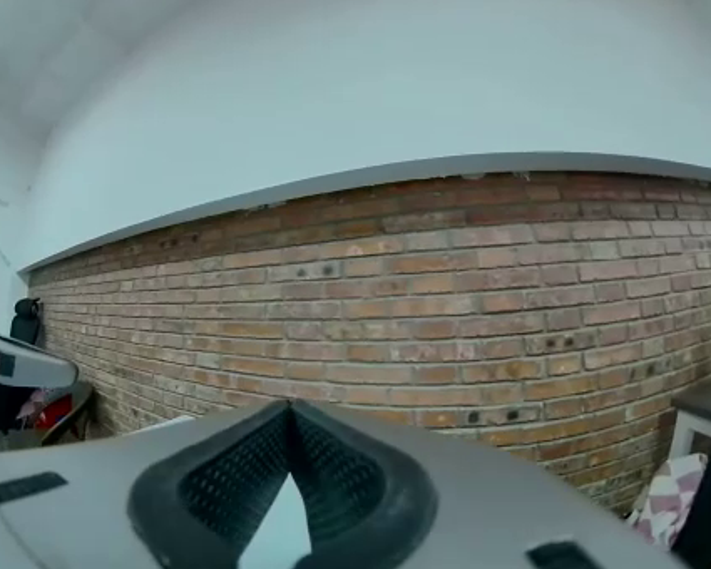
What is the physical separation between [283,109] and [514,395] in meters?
1.037

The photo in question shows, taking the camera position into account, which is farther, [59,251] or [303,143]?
[59,251]

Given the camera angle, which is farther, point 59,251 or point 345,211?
point 59,251

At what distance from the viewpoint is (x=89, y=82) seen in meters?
0.999

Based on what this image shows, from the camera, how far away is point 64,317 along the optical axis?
95.7 centimetres

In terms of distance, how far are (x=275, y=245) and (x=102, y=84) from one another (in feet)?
6.636

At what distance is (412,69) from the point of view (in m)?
0.610

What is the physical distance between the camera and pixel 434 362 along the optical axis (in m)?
0.662

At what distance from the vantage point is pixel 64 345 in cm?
93.2

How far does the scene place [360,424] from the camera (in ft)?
0.291

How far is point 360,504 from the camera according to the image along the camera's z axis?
69 millimetres

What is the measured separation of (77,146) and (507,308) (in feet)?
7.887

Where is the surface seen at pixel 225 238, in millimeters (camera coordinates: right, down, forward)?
(-455, -163, 800)

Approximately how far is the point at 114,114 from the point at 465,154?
5.691ft

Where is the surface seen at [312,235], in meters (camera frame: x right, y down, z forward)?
(-0.129, -0.150, 0.750)

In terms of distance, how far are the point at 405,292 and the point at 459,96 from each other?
1.796 feet

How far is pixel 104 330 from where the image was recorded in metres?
0.867

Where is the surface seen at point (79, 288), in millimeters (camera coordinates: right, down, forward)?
(-1608, 43, 946)

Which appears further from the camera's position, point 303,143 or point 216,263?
point 216,263

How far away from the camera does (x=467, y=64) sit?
58.8cm

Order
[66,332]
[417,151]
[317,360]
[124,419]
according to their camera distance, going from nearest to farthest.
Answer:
[417,151]
[317,360]
[124,419]
[66,332]

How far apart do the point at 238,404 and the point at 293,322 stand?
0.339m

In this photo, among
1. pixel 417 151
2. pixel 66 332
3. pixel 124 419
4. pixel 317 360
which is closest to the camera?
pixel 417 151
